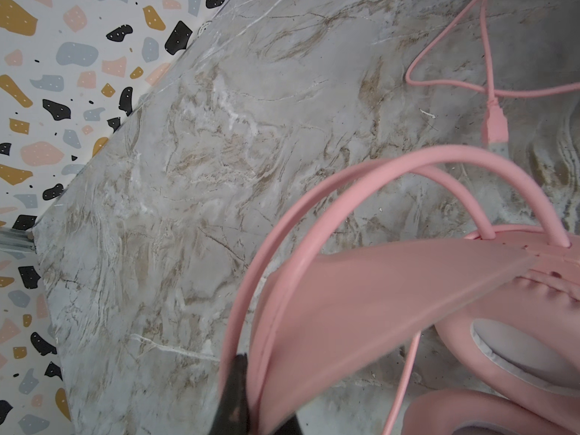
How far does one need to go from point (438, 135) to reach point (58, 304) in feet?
2.028

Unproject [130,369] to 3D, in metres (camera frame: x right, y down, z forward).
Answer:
(-0.227, 0.201, 0.320)

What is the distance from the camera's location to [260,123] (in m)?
0.361

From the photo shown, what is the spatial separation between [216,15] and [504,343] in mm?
583

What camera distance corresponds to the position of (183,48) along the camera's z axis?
0.485m

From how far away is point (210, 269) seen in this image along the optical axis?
12.76 inches

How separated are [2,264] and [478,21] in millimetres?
850

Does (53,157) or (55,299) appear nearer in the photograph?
(55,299)

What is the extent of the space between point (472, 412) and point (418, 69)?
30.9 centimetres

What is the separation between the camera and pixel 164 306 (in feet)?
1.082

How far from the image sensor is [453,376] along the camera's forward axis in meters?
0.230

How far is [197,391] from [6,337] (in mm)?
398

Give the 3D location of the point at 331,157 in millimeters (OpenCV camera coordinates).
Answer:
(48, -66, 316)

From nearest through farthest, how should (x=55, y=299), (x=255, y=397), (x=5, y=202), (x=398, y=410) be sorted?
(x=255, y=397)
(x=398, y=410)
(x=55, y=299)
(x=5, y=202)

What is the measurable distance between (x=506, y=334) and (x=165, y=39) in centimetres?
59.4

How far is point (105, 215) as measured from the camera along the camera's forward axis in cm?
41.3

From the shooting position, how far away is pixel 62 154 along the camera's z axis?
45.4 cm

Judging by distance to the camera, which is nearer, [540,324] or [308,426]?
[540,324]

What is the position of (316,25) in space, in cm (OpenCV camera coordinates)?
(3.5, -25.5, 37.6)

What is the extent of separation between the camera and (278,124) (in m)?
0.351

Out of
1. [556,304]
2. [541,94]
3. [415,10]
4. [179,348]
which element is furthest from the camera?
[415,10]

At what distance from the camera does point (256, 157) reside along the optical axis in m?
0.348
